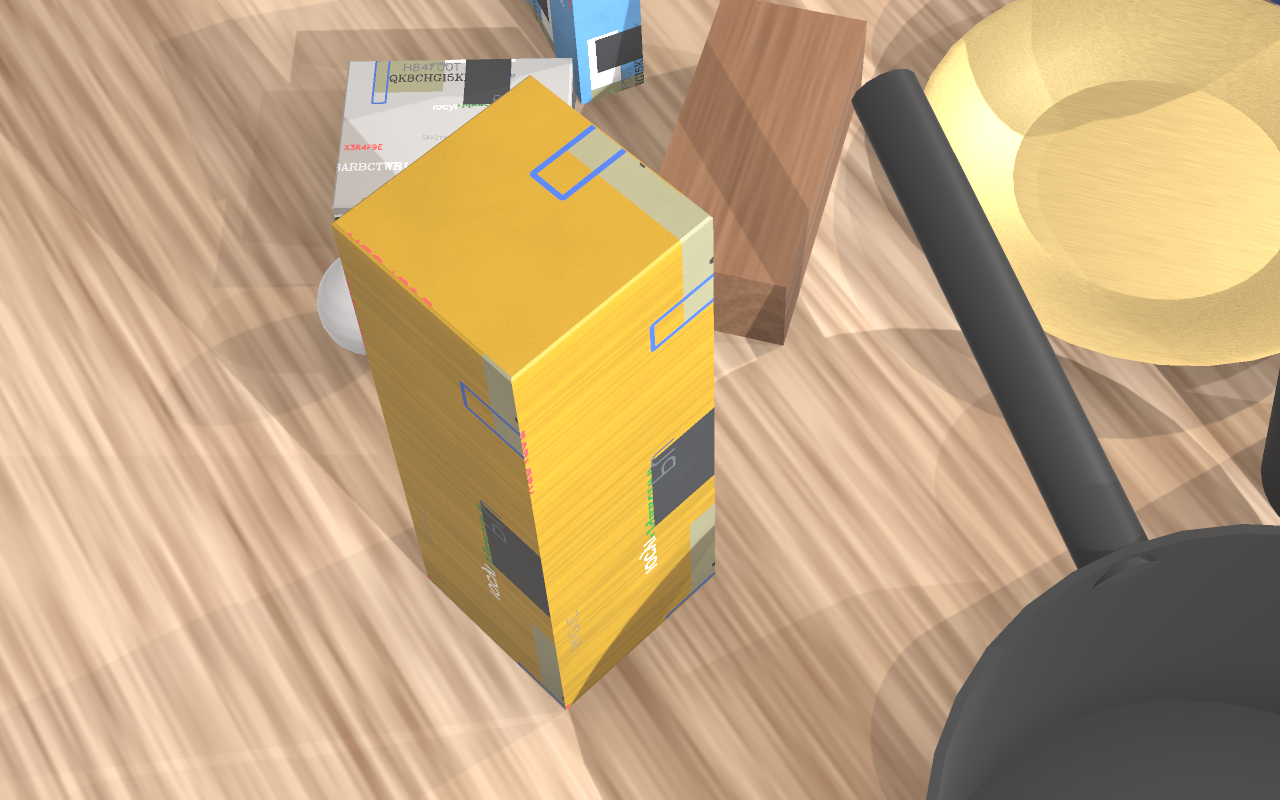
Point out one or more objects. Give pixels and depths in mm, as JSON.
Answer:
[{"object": "block", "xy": [765, 150], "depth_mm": 744}]

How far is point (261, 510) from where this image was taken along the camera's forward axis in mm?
714

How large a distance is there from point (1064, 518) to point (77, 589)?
0.34 metres

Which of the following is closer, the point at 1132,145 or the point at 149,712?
the point at 149,712

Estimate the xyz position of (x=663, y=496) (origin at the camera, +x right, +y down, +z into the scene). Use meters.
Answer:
(0.007, 0.030, 0.613)

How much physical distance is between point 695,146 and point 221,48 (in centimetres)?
21.9

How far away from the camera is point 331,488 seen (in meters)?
0.72

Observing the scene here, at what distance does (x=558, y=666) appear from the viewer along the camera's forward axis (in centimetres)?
63.8

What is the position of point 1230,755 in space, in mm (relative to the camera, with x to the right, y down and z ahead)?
(192, 116, 648)

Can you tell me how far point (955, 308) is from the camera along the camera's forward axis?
23.71 inches

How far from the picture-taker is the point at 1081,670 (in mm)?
621

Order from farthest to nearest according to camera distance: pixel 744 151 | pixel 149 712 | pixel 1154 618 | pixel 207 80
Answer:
1. pixel 207 80
2. pixel 744 151
3. pixel 149 712
4. pixel 1154 618

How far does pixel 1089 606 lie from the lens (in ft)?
1.91

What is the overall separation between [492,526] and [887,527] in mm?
171

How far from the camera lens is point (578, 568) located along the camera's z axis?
23.60 inches

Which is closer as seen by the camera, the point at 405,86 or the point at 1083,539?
the point at 1083,539

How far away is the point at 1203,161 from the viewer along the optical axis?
77.7 centimetres

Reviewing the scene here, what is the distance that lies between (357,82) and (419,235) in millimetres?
282
